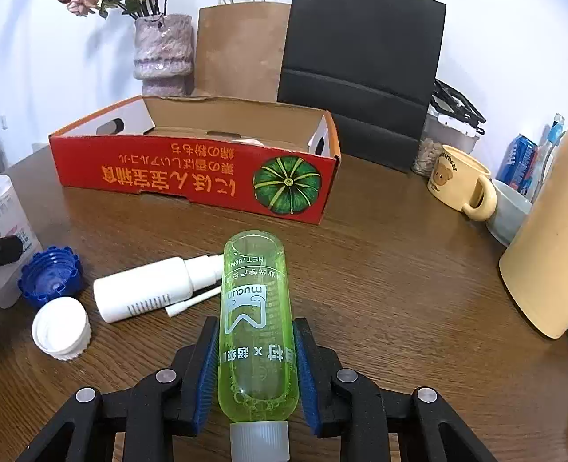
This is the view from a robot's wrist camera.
Measured from the camera, the spot at pixel x=215, y=64 is 18in away.
Taking depth into account, the spot at pixel x=145, y=340 and the spot at pixel x=333, y=145 are 9in apart.
The range from the camera to the spot at pixel x=145, y=340 is 5in.
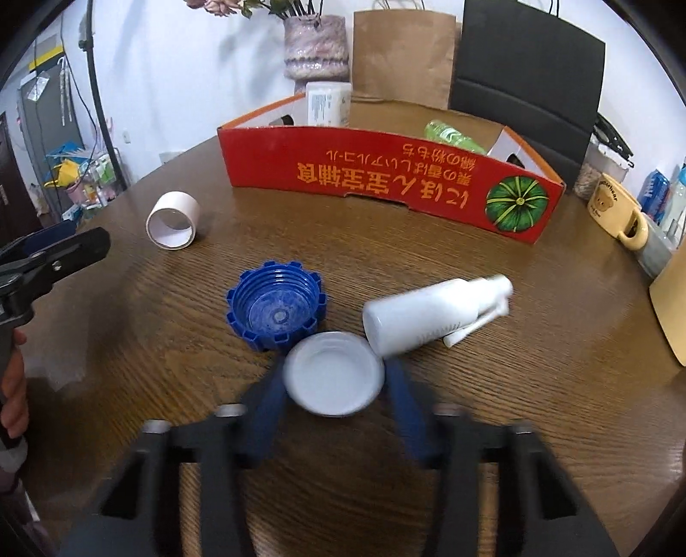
Measured from the camera, the spot at pixel x=191, y=208 is 7in away.
Taking depth into account, the spot at pixel x=191, y=208 and the spot at pixel x=142, y=401 are 6in apart.
The range from the camera to the spot at pixel x=347, y=393 is 4in.
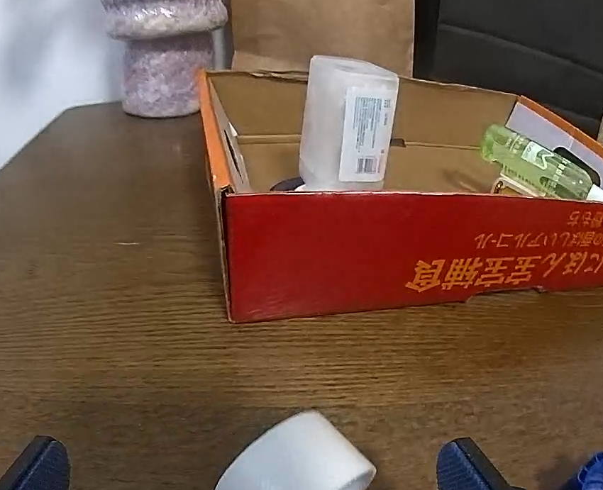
Measured from the camera, the spot at pixel x=350, y=336 is 8in away.
Taking depth into account, the spot at pixel x=350, y=336 and the spot at pixel x=37, y=179 are 11in apart.
The range from the camera to the spot at pixel x=239, y=226 is 7in.
